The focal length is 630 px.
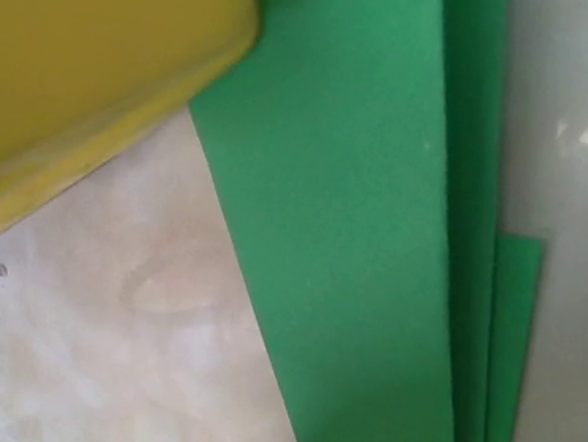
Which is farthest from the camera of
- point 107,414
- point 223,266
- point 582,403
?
point 107,414

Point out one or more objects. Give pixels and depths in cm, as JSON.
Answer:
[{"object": "paper", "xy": [374, 201], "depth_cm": 7.3}]

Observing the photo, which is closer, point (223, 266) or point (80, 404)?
point (223, 266)

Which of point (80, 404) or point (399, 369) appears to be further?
point (80, 404)

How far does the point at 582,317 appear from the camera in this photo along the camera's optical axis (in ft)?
0.212

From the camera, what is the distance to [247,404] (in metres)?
0.097

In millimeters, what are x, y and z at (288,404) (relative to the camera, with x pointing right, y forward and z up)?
(-1, 86, -26)

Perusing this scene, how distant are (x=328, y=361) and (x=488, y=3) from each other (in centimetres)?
4.6

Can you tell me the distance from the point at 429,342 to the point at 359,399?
1.3 centimetres

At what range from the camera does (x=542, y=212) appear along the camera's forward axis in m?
0.067

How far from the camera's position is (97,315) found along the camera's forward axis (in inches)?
4.81

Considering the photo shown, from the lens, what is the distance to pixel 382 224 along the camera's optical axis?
73 mm

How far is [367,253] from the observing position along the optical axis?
0.075 m

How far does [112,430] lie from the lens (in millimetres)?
122

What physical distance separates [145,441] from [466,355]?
7.2 cm

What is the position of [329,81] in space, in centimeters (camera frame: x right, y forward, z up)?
(0.4, 7.5, 1.6)

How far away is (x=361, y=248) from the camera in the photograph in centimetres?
7.5

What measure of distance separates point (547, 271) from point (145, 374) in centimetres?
7.6
